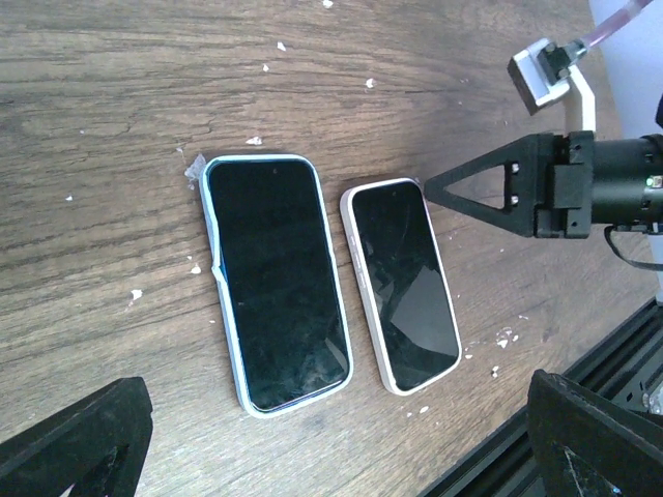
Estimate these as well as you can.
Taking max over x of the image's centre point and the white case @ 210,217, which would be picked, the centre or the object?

the centre

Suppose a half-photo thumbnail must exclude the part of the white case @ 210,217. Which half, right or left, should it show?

right

